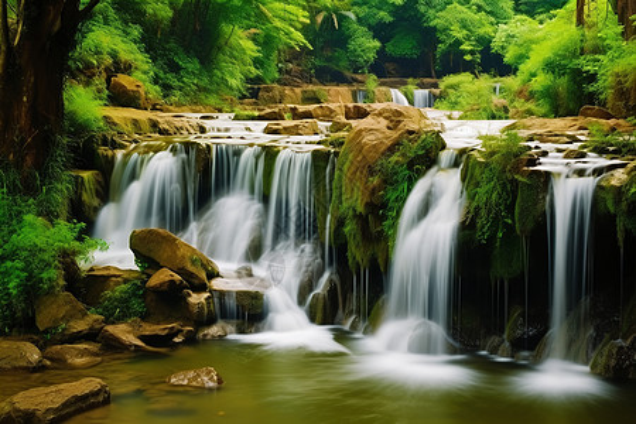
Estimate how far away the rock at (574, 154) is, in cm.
898.4
